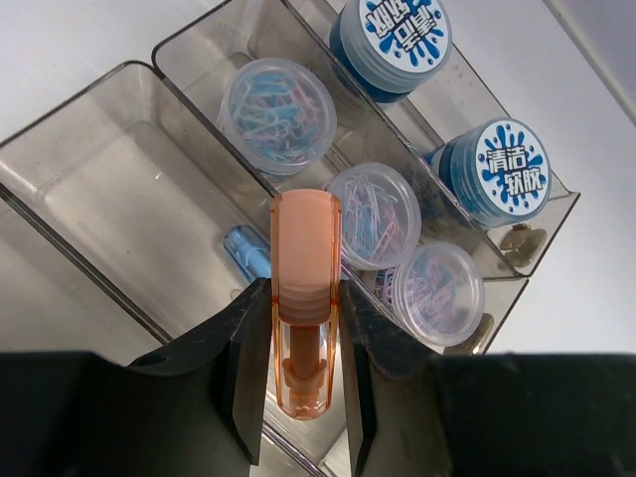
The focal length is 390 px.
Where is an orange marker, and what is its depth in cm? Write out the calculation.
Position in the image: (305, 214)
Opposite edges: (306, 190), (306, 418)
Apparent size = 418 - 190 = 228 px
Actual size ≈ 8.3 cm
Distance = focal length * actual size / apparent size = 390 * 8.3 / 228 = 14.2 cm
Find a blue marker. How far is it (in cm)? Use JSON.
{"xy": [243, 243], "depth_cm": 22.0}
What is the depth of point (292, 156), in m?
0.20
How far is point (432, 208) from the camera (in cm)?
24.1
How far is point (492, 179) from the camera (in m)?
0.22
